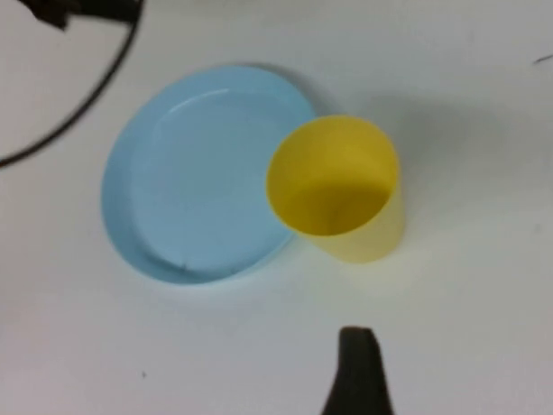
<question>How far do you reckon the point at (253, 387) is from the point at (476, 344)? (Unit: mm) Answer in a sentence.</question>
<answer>In the real scene, the point at (253, 387) and the point at (476, 344) are separated by 154 mm, point to point.</answer>
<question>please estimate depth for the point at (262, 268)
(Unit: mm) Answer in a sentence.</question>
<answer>The depth of the point at (262, 268) is 416 mm.</answer>
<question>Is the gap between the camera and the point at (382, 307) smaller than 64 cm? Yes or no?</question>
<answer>yes</answer>
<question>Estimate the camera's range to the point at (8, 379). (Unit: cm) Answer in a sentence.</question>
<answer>Seen from the camera, the point at (8, 379) lies at a depth of 46 cm.</answer>
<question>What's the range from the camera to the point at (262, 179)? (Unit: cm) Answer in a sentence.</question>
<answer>Along the camera's viewing axis, the point at (262, 179) is 44 cm out.</answer>
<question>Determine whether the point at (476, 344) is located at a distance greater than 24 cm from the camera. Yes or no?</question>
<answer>yes</answer>
